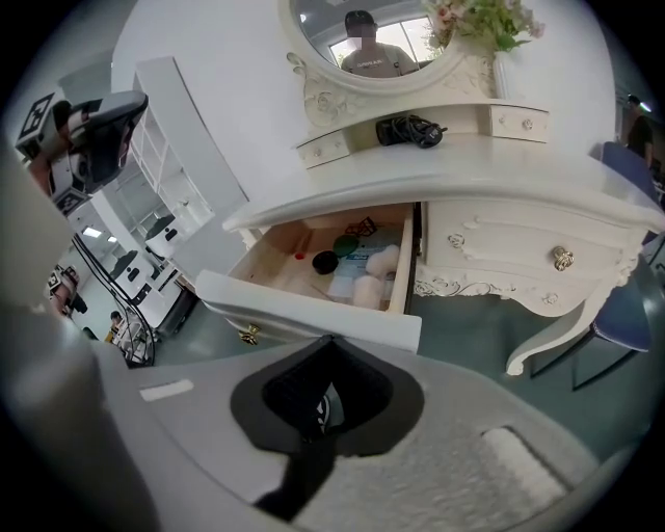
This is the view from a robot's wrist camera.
open drawer visible - Yes
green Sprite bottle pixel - Not in the image
